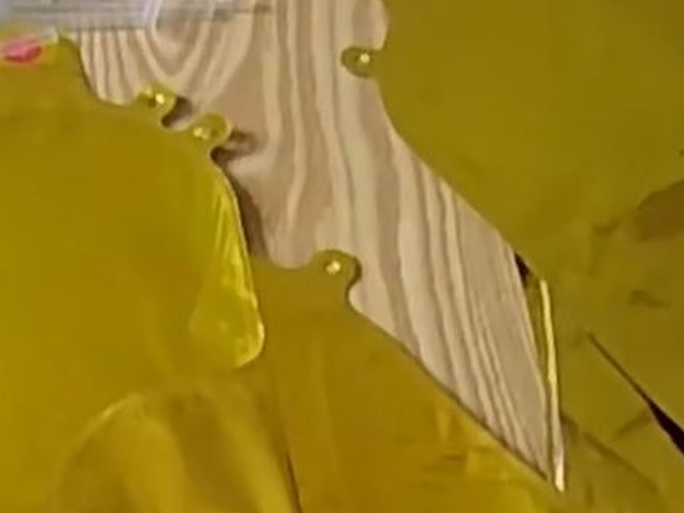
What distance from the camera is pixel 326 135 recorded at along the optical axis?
1.568 ft

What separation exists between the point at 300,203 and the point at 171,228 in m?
0.049

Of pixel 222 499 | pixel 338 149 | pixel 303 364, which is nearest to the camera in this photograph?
pixel 222 499

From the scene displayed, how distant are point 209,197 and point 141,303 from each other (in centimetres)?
5.0

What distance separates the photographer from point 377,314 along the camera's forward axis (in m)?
0.430

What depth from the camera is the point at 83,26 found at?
495 millimetres

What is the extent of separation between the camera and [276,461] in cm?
38.6

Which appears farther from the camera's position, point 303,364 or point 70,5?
point 70,5

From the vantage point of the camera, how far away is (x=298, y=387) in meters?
0.406

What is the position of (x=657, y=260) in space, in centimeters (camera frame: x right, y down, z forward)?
(11.0, 0.1, 45.5)

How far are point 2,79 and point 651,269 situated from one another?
0.814ft

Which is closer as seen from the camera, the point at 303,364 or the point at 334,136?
the point at 303,364

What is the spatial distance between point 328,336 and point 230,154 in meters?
0.086

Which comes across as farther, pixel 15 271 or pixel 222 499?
pixel 15 271

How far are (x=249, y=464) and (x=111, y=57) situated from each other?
186mm

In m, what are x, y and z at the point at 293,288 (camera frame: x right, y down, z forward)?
(-0.017, 0.011, 0.430)

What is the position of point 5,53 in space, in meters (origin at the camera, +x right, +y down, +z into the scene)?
(-0.131, -0.080, 0.479)

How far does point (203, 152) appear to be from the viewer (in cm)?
45.7

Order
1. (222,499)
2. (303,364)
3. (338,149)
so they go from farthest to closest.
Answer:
(338,149) > (303,364) > (222,499)

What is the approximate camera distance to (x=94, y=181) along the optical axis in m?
0.443

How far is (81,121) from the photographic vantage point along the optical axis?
46.1cm

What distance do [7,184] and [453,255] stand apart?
161 millimetres

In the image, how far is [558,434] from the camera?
0.410 metres
